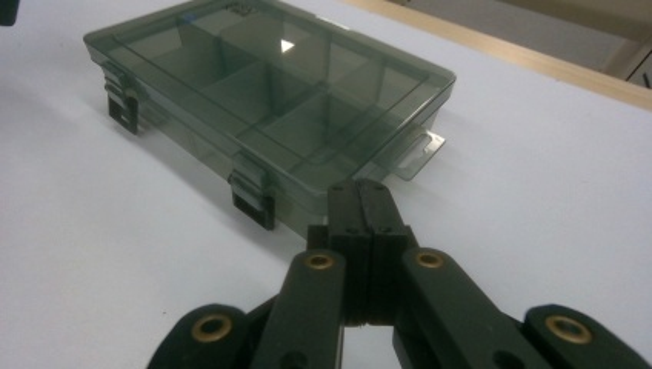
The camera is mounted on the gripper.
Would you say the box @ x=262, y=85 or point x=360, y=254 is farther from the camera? the box @ x=262, y=85
